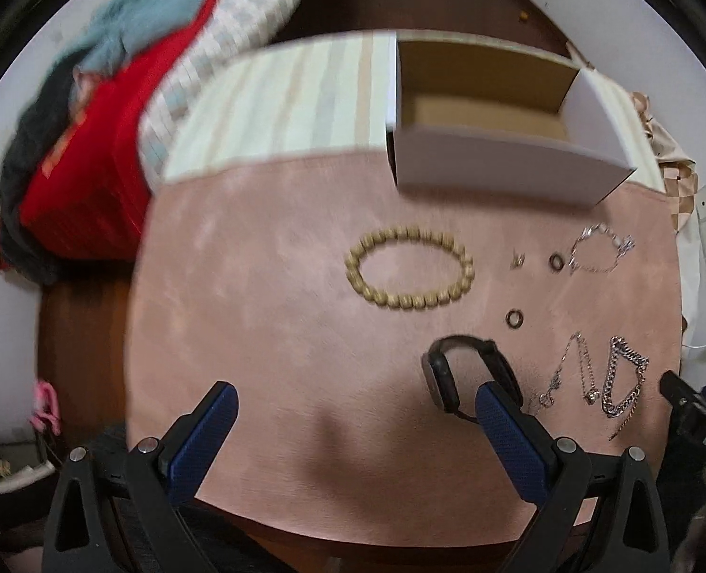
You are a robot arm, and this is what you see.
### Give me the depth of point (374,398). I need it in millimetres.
Close to 185 mm.

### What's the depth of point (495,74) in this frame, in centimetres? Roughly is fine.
About 19 cm from the camera.

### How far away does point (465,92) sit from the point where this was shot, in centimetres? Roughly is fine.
It's roughly 22 cm from the lens.

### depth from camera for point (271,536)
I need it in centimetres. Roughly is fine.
Roughly 17 cm.

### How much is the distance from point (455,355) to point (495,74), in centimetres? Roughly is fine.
~25 cm

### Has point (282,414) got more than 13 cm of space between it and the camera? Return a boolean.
True

